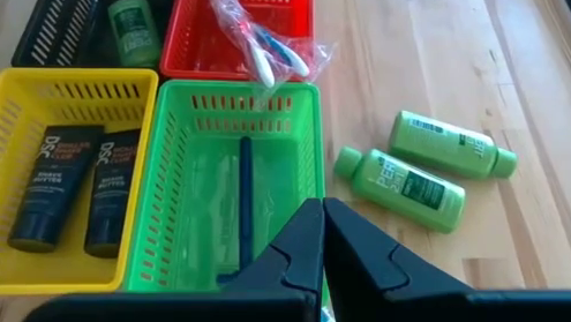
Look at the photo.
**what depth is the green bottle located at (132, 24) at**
Maybe 328 mm.

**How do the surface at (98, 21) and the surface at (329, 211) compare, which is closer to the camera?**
The closer one is the surface at (329, 211).

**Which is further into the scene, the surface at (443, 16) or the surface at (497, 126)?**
It would be the surface at (443, 16).

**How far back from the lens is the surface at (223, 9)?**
Depth: 303 mm.

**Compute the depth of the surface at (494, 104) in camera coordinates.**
Around 340 mm.

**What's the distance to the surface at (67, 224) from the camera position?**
Its depth is about 271 mm.

